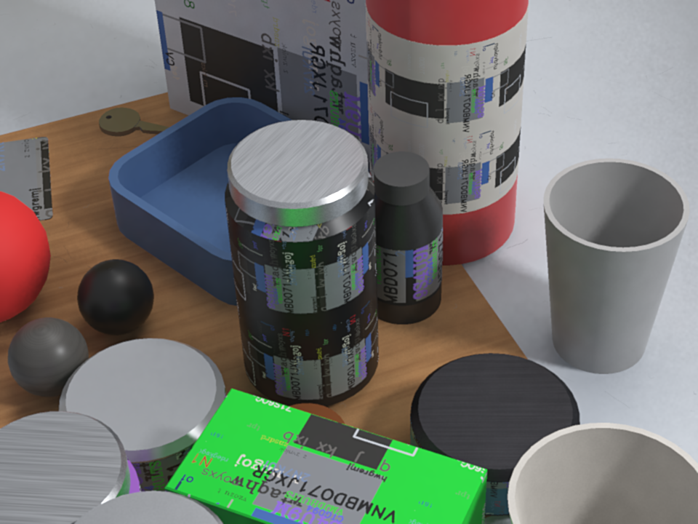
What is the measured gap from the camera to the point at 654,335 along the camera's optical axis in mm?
790

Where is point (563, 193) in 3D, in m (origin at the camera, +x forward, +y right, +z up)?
(0.747, 0.114, 0.036)

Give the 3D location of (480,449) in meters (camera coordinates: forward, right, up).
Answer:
(0.686, 0.064, -0.091)

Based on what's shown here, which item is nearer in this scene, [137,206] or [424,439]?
[424,439]

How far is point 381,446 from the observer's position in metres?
0.638

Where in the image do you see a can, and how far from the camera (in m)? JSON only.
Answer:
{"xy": [490, 415], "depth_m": 0.702}

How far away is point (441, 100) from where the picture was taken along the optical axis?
75.5 cm

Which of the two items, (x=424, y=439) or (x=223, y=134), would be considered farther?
(x=223, y=134)

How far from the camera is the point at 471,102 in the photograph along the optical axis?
2.484 ft

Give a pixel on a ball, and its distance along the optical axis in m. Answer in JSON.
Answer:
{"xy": [46, 355], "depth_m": 0.739}

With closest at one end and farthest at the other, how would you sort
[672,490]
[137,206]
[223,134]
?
[672,490]
[137,206]
[223,134]

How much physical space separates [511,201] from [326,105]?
0.429 feet

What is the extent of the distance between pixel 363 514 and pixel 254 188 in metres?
0.164

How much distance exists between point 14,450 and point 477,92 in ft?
1.055

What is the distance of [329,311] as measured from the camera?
70.3 centimetres

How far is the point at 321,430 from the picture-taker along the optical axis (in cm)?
64.6

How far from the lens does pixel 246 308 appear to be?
720mm

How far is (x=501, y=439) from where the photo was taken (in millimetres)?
690

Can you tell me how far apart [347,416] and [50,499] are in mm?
232
